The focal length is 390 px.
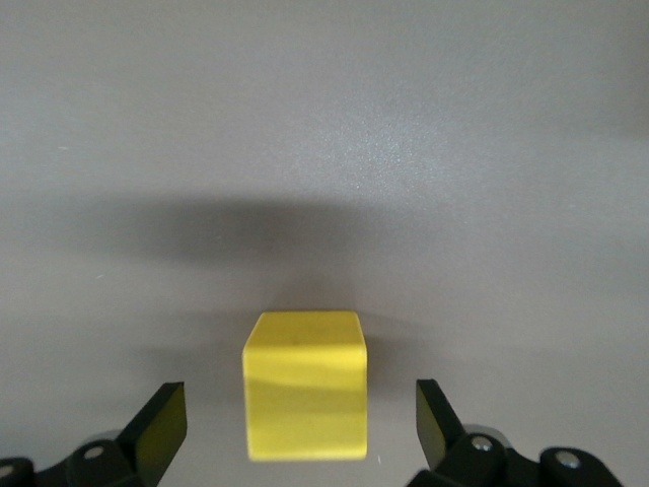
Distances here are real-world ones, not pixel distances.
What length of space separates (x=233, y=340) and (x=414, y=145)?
136mm

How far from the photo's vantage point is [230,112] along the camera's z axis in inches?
7.53

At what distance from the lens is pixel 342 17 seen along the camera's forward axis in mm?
186

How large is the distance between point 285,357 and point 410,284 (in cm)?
8.2

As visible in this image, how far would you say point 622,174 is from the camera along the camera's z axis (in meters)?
0.197

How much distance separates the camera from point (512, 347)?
0.684 feet

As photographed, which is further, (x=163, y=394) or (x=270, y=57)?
(x=270, y=57)

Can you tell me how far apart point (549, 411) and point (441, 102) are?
0.175m

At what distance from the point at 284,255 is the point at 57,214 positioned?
0.117 metres

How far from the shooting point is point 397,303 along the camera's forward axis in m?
0.205

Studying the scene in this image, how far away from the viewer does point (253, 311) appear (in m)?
0.205

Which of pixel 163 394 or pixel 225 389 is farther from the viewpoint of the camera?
pixel 225 389

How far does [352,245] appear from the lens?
20.1cm

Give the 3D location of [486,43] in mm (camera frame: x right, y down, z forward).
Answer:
(77, -98, 188)

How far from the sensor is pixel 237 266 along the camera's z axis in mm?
201

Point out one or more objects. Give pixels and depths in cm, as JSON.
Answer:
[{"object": "yellow block", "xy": [305, 386], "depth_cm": 15.4}]

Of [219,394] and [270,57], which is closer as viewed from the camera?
[270,57]

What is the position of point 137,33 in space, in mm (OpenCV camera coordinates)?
(-91, -101, 186)
